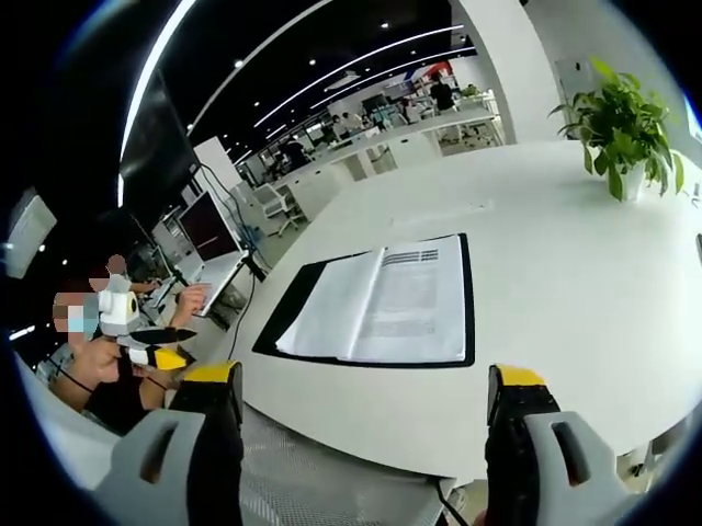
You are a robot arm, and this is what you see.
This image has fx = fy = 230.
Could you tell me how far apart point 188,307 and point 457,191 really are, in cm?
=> Around 88.9 cm.
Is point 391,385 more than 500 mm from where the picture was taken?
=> no
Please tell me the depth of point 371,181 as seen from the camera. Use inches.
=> Estimated at 45.4 in.
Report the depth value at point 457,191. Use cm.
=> Depth: 66.9 cm.
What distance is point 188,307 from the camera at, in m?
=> Its depth is about 0.515 m.
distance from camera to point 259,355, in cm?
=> Depth: 47.6 cm.
